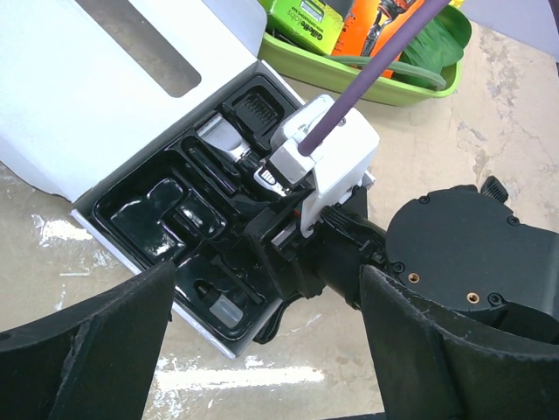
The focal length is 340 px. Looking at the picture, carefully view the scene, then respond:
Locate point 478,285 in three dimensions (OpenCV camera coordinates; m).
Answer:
(0.074, 0.028, 0.130)

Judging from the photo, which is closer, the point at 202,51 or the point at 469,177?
the point at 202,51

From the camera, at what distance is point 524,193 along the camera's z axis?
64.4 cm

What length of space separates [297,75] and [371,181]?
182mm

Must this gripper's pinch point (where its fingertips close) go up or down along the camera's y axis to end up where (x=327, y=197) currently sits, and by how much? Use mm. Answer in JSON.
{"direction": "up", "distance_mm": 33}

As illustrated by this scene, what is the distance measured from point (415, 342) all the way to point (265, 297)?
0.282 metres

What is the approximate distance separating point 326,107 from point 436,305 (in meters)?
0.127

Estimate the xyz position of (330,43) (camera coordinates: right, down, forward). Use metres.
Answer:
(0.057, -0.213, 0.426)

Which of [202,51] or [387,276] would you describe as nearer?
[387,276]

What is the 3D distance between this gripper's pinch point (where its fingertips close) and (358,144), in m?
0.090

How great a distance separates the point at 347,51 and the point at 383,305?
427 millimetres

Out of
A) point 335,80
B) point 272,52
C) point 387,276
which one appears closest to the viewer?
point 387,276

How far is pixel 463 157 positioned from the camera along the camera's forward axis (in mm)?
598

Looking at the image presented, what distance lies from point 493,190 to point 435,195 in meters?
0.543

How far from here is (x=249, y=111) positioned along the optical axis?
0.403 metres

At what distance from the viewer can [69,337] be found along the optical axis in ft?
0.242

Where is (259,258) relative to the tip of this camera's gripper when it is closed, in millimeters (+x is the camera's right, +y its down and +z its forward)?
(-9, 7, 87)

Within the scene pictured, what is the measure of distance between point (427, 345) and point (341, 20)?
0.439 metres

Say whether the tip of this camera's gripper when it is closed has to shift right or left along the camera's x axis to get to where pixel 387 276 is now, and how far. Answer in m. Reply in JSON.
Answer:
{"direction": "right", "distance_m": 0.045}

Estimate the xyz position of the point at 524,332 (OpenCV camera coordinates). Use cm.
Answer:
(9.6, 4.8, 13.6)

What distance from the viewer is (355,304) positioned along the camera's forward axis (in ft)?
0.744

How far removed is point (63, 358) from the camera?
0.072 meters

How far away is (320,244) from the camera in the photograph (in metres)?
0.236

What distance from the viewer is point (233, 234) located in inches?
14.42

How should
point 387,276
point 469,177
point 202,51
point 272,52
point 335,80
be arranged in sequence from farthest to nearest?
point 469,177, point 335,80, point 272,52, point 202,51, point 387,276

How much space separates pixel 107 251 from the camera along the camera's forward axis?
1.180 ft

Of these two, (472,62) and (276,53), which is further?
(472,62)
